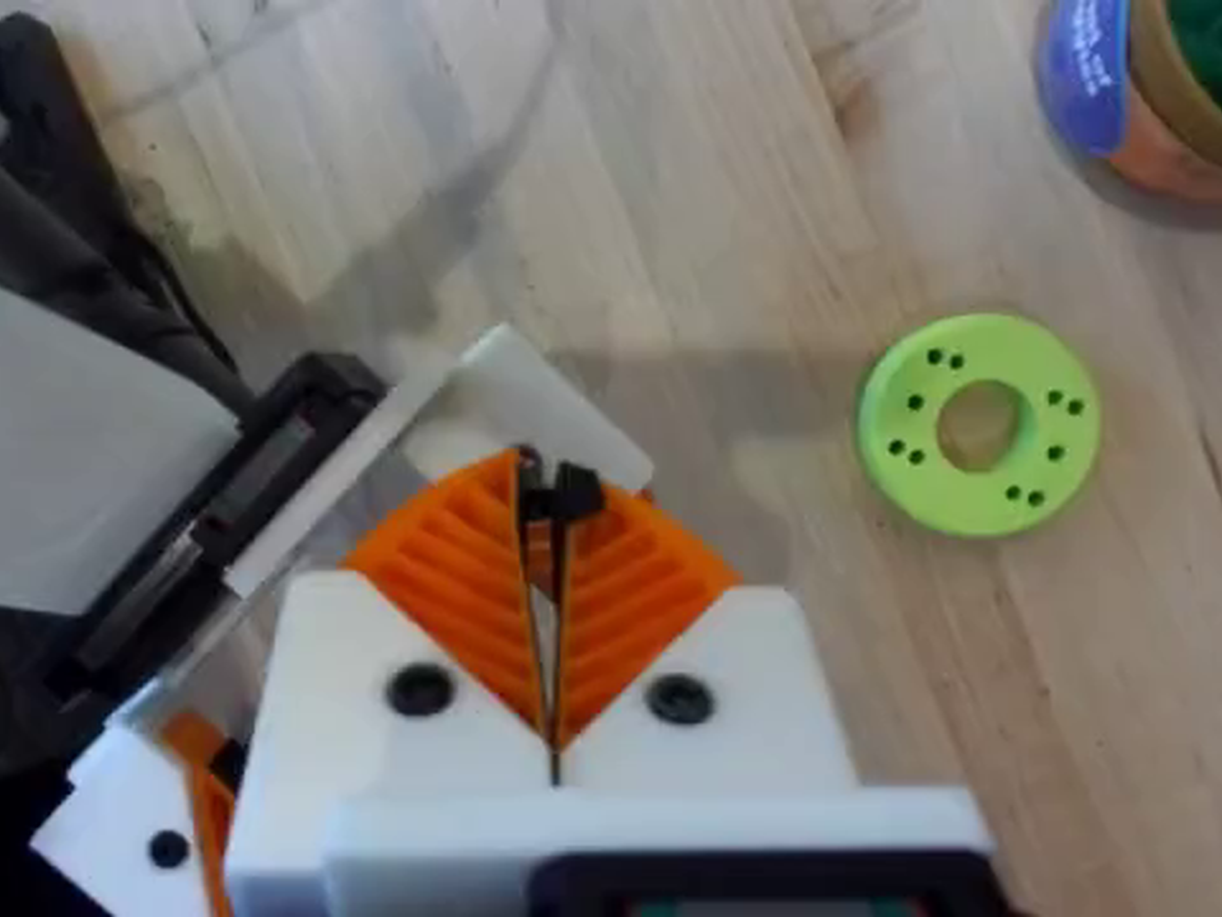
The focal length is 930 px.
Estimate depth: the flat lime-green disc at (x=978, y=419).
15.0 inches
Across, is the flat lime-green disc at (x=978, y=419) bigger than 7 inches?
no
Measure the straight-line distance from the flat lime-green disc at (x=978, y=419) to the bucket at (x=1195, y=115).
5.3 inches
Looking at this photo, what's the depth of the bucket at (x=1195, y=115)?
11.0 inches
